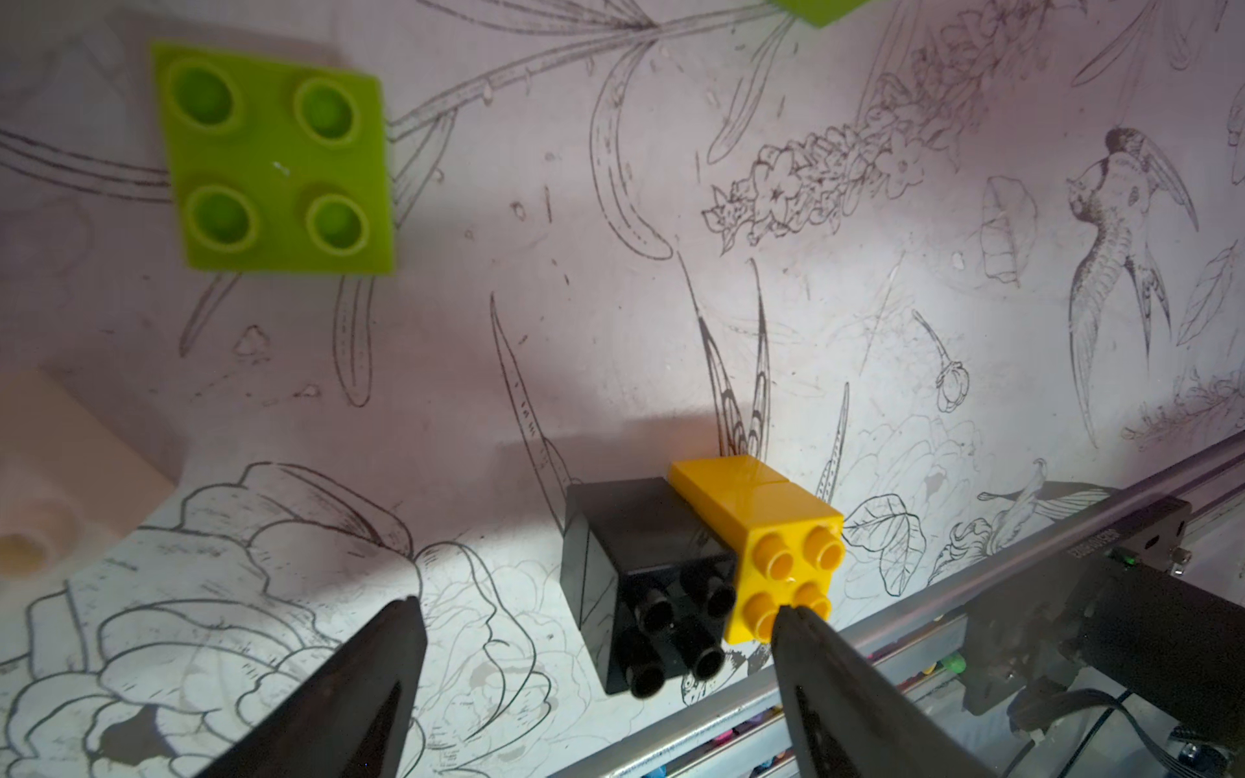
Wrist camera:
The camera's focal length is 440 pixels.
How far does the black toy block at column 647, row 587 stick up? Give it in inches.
1.7 inches.
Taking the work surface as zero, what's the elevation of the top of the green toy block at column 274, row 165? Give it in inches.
1.0 inches.
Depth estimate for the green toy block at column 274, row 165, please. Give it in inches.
2.8 inches.
